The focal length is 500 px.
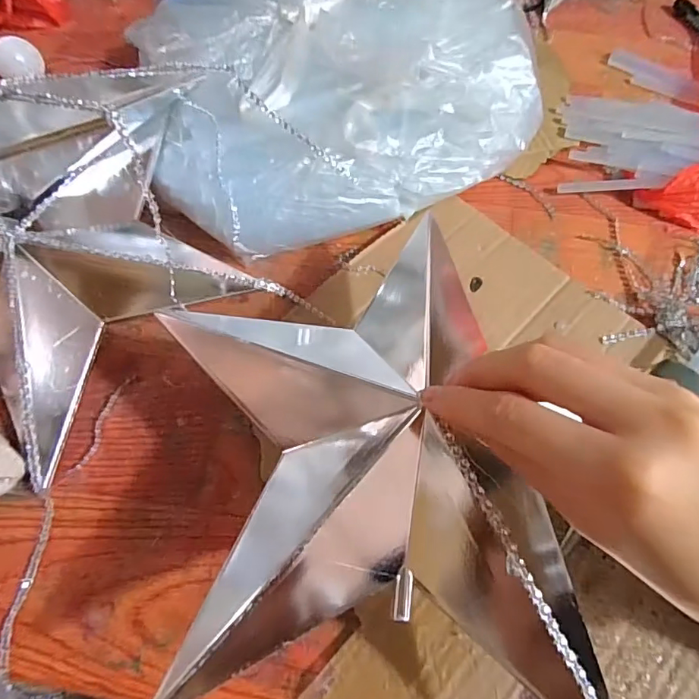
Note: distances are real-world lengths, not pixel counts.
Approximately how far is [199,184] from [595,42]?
0.446 meters

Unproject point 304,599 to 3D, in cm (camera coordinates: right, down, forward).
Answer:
(-1.5, 9.1, 19.2)

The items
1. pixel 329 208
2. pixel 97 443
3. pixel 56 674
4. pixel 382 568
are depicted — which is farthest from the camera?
pixel 329 208

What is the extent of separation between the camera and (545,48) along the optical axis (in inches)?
19.14

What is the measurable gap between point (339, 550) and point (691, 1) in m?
0.689

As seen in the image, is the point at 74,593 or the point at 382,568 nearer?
the point at 382,568

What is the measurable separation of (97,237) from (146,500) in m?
0.178

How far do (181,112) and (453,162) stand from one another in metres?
0.189

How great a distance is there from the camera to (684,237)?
14.49 inches

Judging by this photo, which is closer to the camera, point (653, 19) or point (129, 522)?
point (129, 522)

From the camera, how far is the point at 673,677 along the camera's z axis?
0.241 m

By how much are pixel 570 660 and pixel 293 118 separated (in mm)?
325

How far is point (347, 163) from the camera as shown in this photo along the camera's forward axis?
336 millimetres

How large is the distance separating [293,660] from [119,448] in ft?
0.498

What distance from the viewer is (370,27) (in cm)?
35.8

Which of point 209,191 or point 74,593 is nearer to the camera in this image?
point 74,593

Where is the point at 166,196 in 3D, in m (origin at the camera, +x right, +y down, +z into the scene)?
(-0.124, -0.107, 0.351)

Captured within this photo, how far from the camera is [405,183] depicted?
347 millimetres

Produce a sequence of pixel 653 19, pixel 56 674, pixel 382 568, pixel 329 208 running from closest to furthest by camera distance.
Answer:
pixel 382 568 < pixel 56 674 < pixel 329 208 < pixel 653 19

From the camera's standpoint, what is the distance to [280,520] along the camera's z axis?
20.8cm

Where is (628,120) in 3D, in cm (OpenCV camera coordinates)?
(24.9, -20.5, 42.0)

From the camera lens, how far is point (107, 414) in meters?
0.319

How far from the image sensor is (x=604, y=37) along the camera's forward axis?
50.0 centimetres
